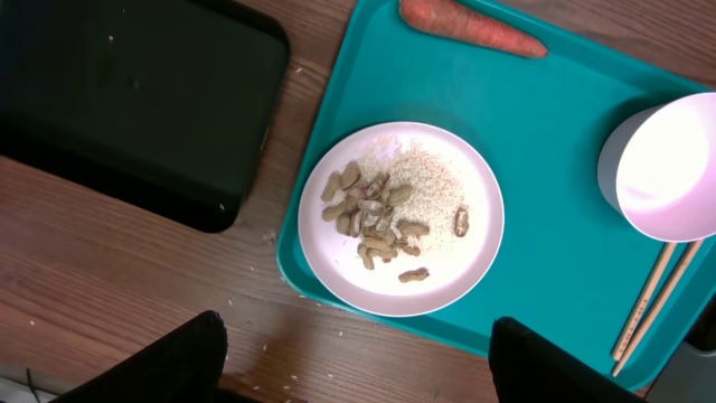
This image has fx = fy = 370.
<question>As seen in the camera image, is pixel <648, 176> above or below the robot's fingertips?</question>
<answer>above</answer>
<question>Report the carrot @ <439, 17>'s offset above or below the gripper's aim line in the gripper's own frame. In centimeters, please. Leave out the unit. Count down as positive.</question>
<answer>-7.8</answer>
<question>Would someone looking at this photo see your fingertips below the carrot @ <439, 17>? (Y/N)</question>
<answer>Y</answer>
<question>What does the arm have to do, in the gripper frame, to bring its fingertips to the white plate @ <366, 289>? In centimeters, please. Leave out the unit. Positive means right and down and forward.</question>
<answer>(0.7, 16.6, 21.8)</answer>
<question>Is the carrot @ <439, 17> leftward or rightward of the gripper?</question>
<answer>right</answer>
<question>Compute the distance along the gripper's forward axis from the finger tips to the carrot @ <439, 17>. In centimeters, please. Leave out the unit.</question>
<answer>24.2</answer>
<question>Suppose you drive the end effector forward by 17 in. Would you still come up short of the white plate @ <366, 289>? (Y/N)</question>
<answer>N</answer>
